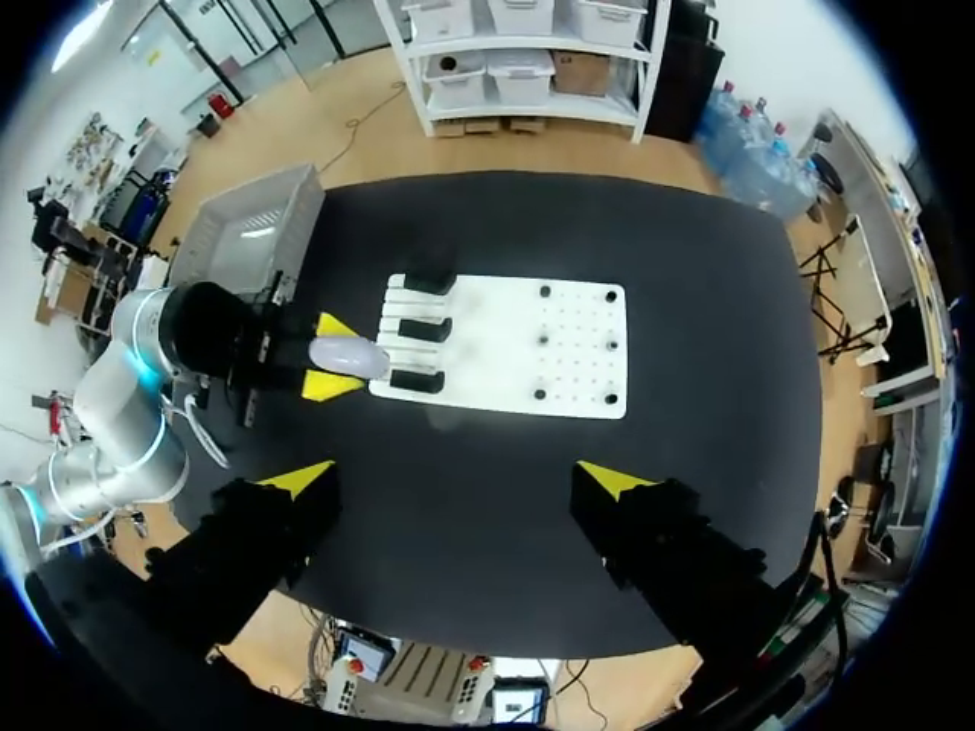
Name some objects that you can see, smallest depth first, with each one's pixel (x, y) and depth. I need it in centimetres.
- white pegboard: [533, 346]; 35.4 cm
- gray plastic crate: [238, 239]; 50.1 cm

